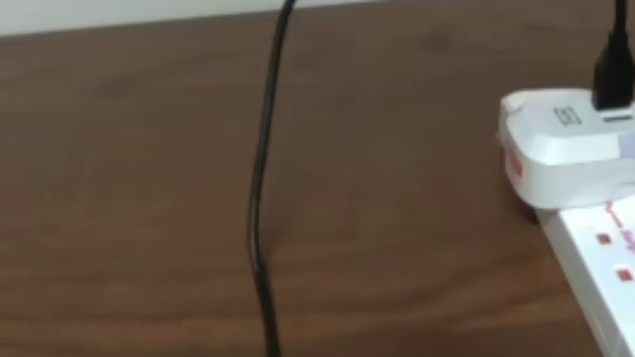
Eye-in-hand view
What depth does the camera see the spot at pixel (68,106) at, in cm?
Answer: 51.7
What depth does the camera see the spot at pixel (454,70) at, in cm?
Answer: 49.7
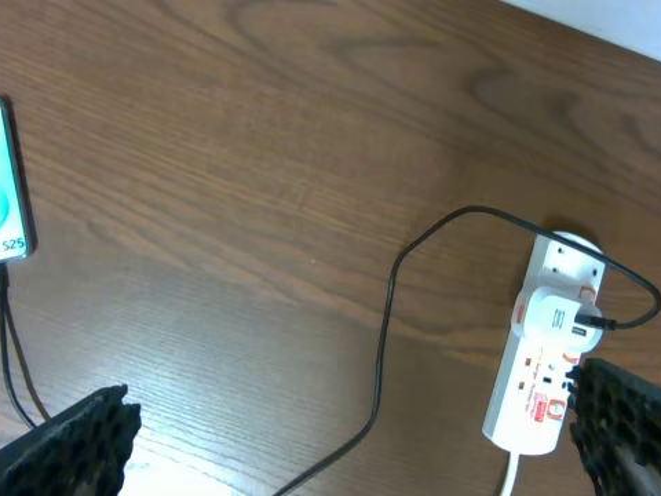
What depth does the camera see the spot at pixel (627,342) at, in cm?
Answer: 44.1
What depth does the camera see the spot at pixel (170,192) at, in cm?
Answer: 41.5
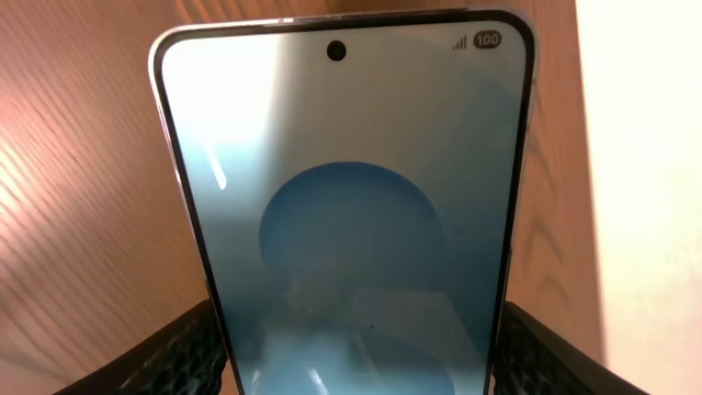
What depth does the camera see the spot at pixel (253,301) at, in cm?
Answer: 8.7
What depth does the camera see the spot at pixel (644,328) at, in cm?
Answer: 50.4
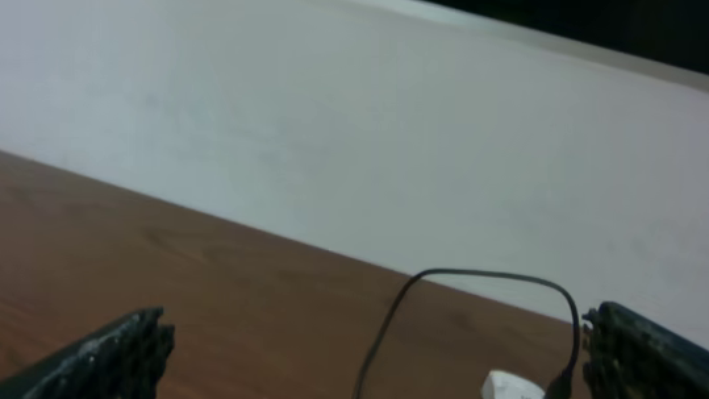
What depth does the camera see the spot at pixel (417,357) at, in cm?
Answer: 47.2
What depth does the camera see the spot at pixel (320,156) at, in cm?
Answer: 62.4
